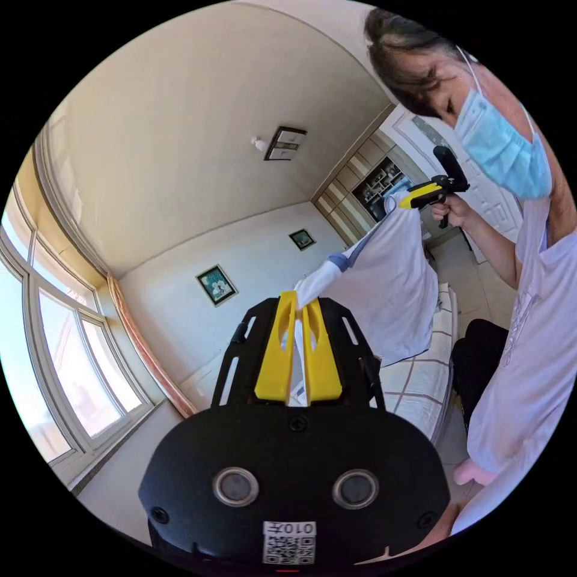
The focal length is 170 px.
[request] What depth would a depth sensor at the camera report for the surface at x=217, y=190? (in feet) Reply in plain English.
[reply] It's about 6.7 ft away.
[request] The surface at x=190, y=216 is less than 14 ft from camera, true?
[reply] Yep
[request] The surface at x=276, y=204 vs the surface at x=225, y=290, which is nearer the lens? Reply in plain English.
[reply] The surface at x=225, y=290.
[request] How much further away from here is the surface at x=411, y=166 than the surface at x=291, y=445? (in feet) Reply in plain English.
[reply] 7.3 ft.
